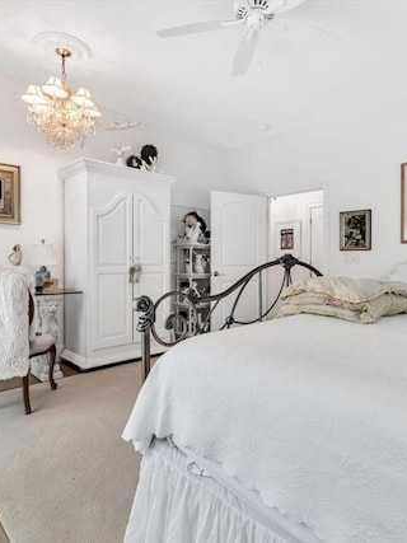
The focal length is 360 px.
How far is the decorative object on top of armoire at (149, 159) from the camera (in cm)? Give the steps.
Opposite edges: (149, 143), (149, 171)
Actual size ≈ 31.9 cm
Size in pixels = 171 - 143 = 28 px
Distance from the camera = focal length × actual size / size in pixels = 360 × 31.9 / 28 = 410.1 cm
